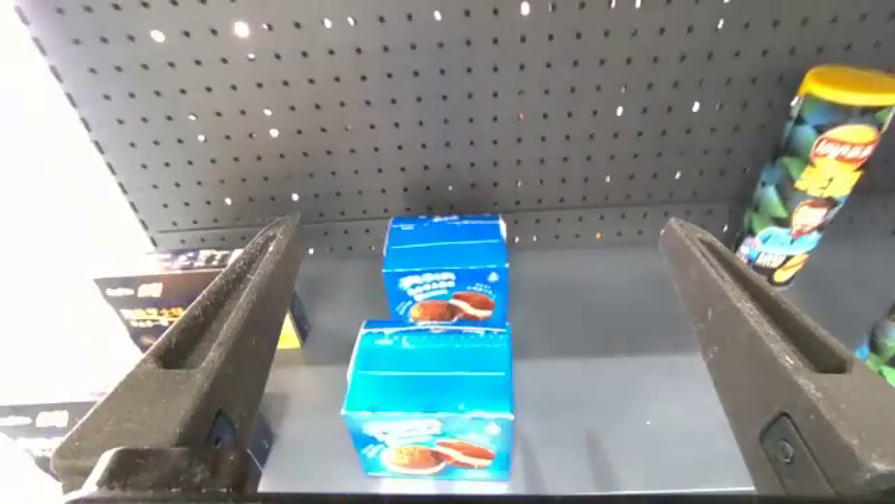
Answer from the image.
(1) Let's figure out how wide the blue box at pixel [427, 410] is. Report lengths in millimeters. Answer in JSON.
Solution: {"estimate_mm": 110}
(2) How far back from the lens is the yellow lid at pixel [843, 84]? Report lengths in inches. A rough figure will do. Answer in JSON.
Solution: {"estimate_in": 15}
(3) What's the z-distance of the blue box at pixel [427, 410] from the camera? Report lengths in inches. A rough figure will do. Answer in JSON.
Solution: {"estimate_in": 12}
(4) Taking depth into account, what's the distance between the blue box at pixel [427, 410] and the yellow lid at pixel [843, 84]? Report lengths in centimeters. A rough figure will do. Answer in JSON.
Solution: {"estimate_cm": 44}
